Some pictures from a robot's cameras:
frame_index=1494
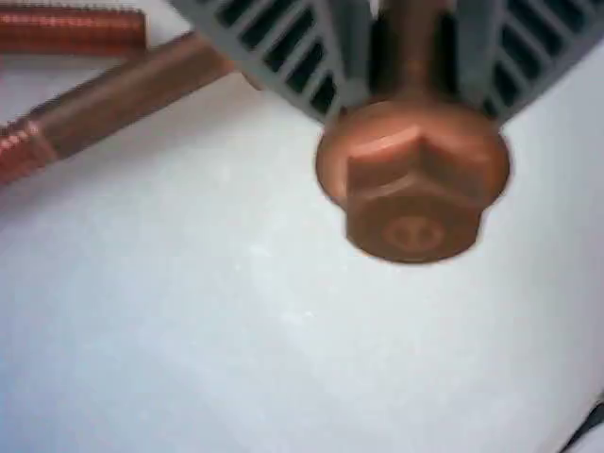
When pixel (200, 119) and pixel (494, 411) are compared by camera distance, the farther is pixel (494, 411).
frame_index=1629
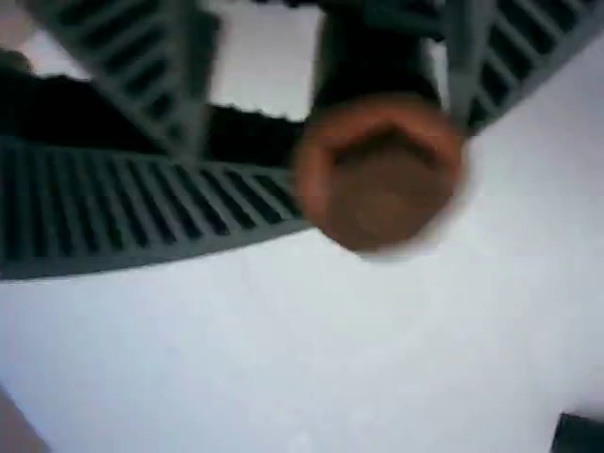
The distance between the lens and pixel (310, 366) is 10.1 inches.
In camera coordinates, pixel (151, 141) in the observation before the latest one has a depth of 7.5 inches.
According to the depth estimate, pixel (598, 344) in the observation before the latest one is 8.1 inches from the camera.
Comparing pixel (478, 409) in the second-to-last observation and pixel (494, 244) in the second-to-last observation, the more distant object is pixel (478, 409) in the second-to-last observation.
